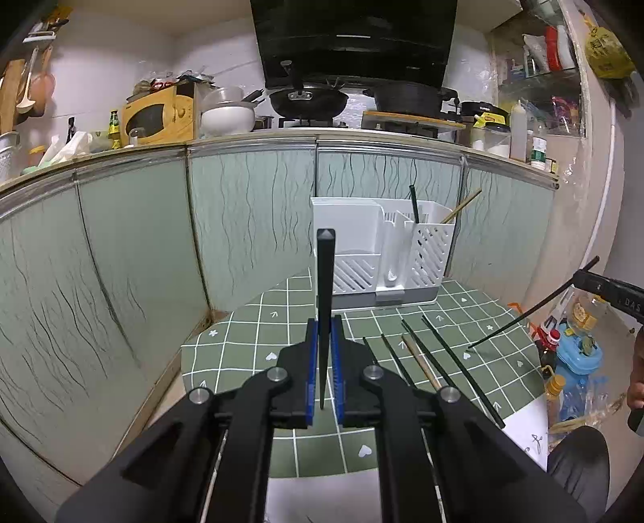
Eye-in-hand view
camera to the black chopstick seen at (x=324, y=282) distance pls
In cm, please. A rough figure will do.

10

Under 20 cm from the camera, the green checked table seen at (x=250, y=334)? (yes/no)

no

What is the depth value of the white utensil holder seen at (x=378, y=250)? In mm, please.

392

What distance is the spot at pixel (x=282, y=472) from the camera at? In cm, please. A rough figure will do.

18

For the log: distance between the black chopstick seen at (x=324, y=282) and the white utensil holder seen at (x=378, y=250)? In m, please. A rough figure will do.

0.31

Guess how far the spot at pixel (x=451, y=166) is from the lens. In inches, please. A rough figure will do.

25

